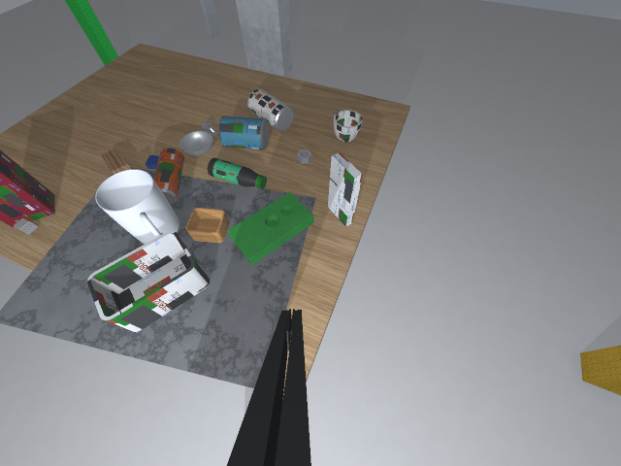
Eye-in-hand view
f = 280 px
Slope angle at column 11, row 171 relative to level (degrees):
90 deg
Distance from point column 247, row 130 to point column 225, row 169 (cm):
11.4 cm
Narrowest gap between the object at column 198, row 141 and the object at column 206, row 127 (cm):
1.0 cm
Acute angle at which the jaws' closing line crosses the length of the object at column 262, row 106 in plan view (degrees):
46 deg
